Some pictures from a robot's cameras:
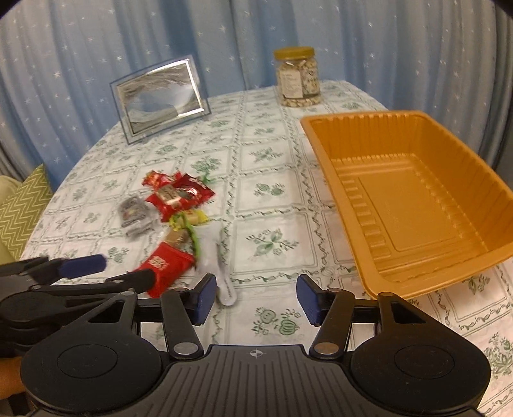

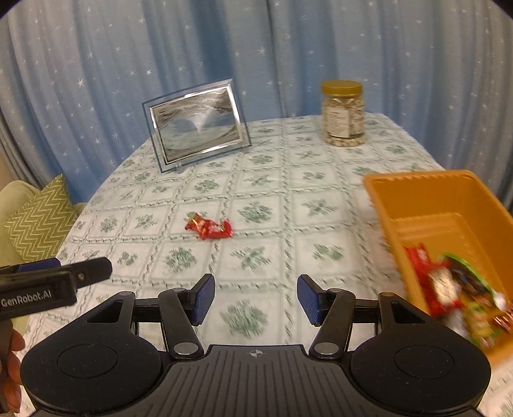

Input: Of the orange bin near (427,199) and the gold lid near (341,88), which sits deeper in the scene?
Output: gold lid
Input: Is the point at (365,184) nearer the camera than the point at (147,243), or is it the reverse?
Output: point at (365,184)
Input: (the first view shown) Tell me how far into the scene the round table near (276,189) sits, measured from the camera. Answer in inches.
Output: 12.1
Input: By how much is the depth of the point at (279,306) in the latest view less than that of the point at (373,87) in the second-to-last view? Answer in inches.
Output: 18.8
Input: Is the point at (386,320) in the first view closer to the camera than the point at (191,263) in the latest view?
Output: Yes.
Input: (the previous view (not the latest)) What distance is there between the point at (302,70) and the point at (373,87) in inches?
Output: 19.3
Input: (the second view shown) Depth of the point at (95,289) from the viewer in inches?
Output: 12.0
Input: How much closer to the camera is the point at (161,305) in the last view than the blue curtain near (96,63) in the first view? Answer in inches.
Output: 19.7
